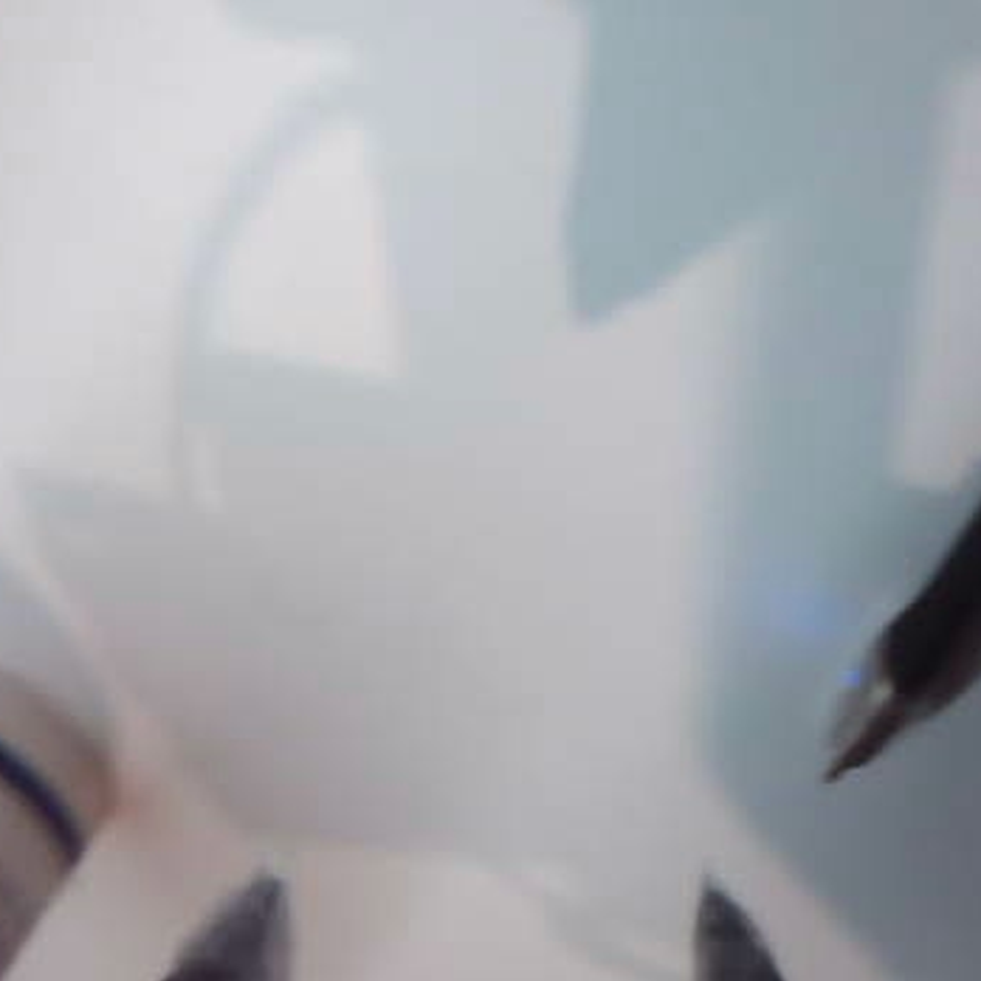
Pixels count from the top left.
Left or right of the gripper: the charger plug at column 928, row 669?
Right
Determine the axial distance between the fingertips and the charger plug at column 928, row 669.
~37mm
